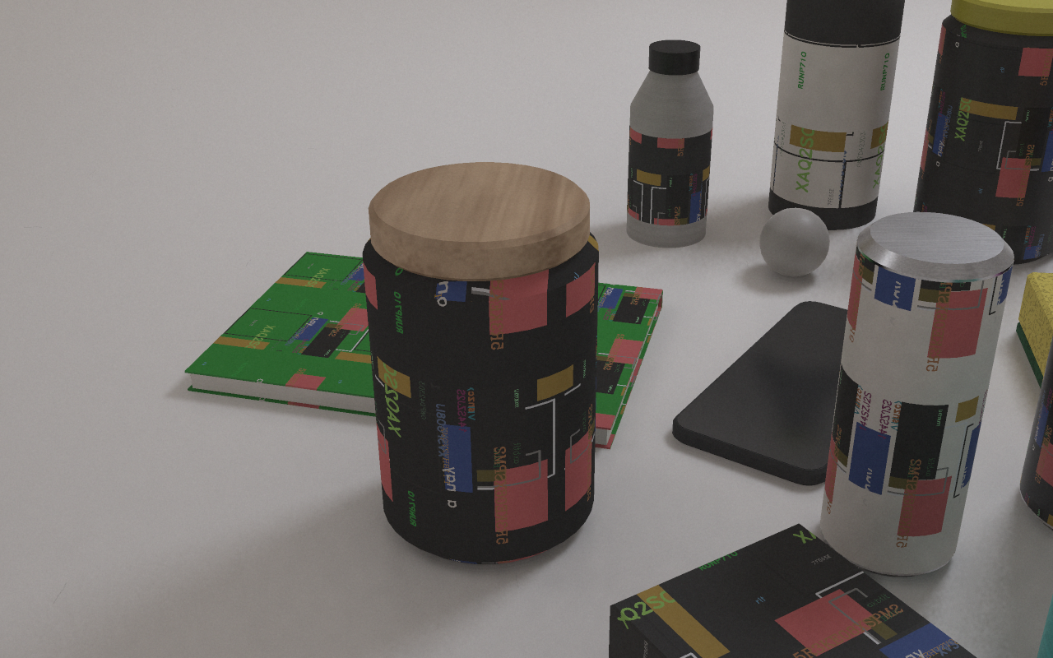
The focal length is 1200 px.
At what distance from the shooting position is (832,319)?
635 millimetres

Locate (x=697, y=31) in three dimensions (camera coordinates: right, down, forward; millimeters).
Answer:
(171, -297, 1197)

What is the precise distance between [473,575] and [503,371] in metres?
0.09

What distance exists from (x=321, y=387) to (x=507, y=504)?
15.5 cm

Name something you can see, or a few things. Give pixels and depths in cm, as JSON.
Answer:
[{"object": "phone", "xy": [775, 399], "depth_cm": 56.5}, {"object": "jar", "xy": [484, 358], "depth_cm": 42.2}]

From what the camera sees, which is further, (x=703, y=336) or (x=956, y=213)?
(x=956, y=213)

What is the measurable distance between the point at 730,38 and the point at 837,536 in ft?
2.62

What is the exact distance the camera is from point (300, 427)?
56.3 centimetres

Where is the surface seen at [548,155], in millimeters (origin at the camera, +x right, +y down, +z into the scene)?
(16, -129, 886)

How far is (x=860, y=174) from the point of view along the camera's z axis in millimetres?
744

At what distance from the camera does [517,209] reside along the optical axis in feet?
1.42

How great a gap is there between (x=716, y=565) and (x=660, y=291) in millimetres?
267

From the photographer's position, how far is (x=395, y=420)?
0.45 meters

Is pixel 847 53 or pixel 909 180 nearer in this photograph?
pixel 847 53

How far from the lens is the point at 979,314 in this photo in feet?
1.34

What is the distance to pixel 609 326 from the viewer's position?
0.62m

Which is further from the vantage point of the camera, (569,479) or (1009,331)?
(1009,331)

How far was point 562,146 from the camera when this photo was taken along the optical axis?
90.2cm
